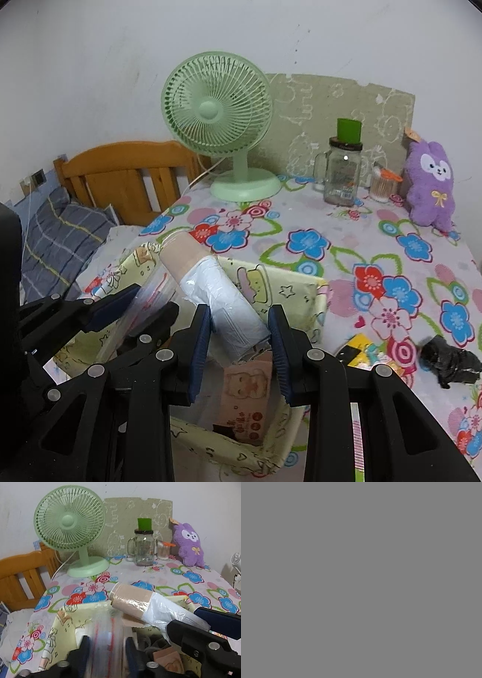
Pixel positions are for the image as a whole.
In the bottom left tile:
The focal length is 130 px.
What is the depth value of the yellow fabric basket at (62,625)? 6.1 inches
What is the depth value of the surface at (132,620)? 4.5 inches
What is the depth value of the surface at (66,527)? 12.8 inches
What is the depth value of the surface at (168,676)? 2.3 inches
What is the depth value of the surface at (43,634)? 9.4 inches
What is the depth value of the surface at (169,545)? 20.3 inches
